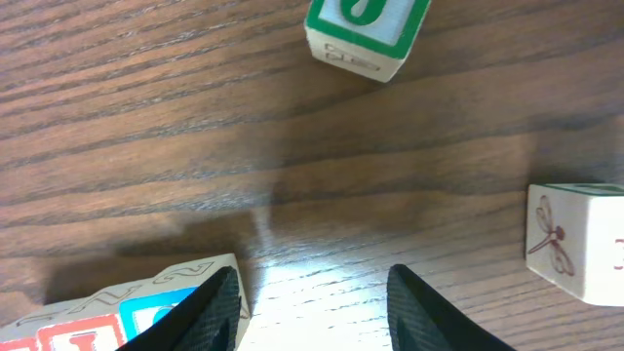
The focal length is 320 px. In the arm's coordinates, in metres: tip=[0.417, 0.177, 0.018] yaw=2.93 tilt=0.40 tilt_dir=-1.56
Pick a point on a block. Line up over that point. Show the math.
Block: at (575, 213)
Where the gripper would land: (315, 260)
Gap right in the picture ≈ 0.078 m
Gap up in the picture ≈ 0.025 m
Picture right, in the arm's axes = (cos(yaw), sin(yaw)) = (cos(2.93), sin(2.93)) = (-0.978, 0.210)
Picture up, in the arm's axes = (-sin(yaw), cos(yaw)) = (-0.210, -0.978)
Move = gap right × picture right + gap up × picture up = 0.078 × (-0.978, 0.210) + 0.025 × (-0.210, -0.978) = (-0.082, -0.008) m
Goal = tip + move = (0.417, 0.177) + (-0.082, -0.008) = (0.335, 0.169) m
Distance to move = √((-0.082)² + (-0.008)²) = 0.082 m
Lined up before moving (within 0.02 m)? 0.082 ≥ 0.02, so no
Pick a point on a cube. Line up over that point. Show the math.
Cube: at (172, 286)
Where the gripper would land: (315, 260)
Gap right in the picture ≈ -0.043 m
Gap up in the picture ≈ -0.001 m
Picture right, in the arm's axes = (cos(yaw), sin(yaw)) = (cos(2.93), sin(2.93)) = (-0.978, 0.210)
Picture up, in the arm's axes = (-sin(yaw), cos(yaw)) = (-0.210, -0.978)
Move = gap right × picture right + gap up × picture up = -0.043 × (-0.978, 0.210) + (-0.001) × (-0.210, -0.978) = (0.042, -0.008) m
Goal = tip + move = (0.417, 0.177) + (0.042, -0.008) = (0.459, 0.169) m
Distance to move = √(0.042² + (-0.008)²) = 0.043 m
Lined up before moving (within 0.02 m)? 0.043 ≥ 0.02, so no
